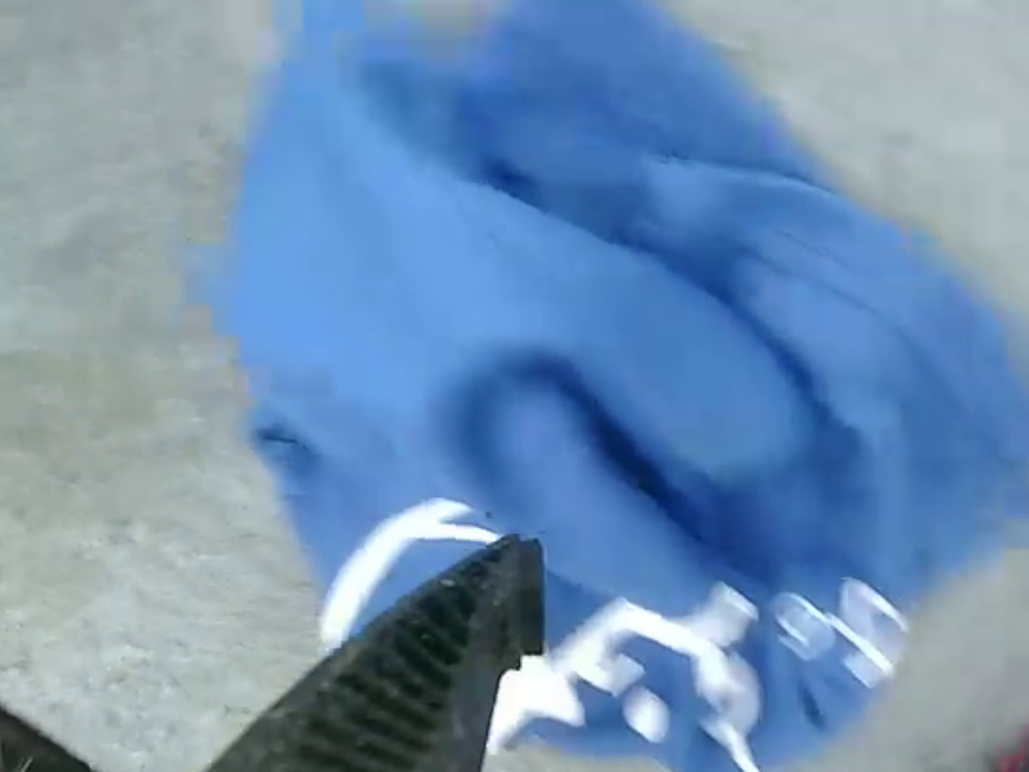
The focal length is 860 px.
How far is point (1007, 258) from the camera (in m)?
0.20
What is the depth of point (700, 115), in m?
0.18
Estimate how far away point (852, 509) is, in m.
0.22
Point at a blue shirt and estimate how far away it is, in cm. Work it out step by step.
Location: (627, 401)
Endpoints: (255, 111), (885, 679)
Size in the image = √((885 − 255)² + (679 − 111)²) = 848 px
Actual size ≈ 21.2 cm
Distance from the camera = focal length × actual size ÷ size in the image = 860 × 21.2 ÷ 848 = 21.5 cm
